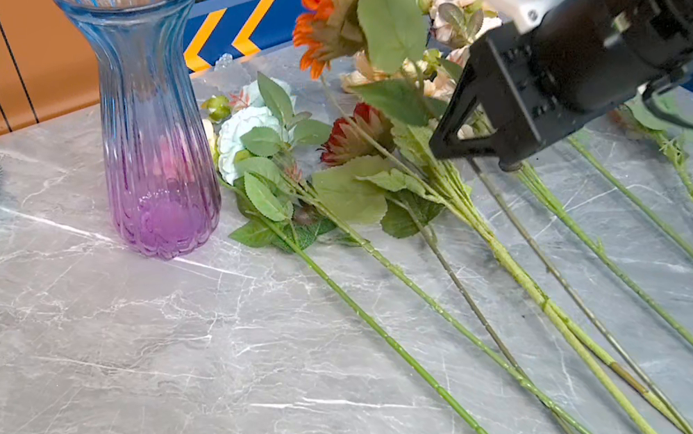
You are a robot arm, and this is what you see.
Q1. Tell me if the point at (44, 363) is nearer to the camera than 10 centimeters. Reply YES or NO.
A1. NO

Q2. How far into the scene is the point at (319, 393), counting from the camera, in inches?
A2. Roughly 13.9 inches from the viewpoint.

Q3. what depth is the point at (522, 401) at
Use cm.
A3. That's 37.8 centimeters.

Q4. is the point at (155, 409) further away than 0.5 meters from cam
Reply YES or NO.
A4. NO

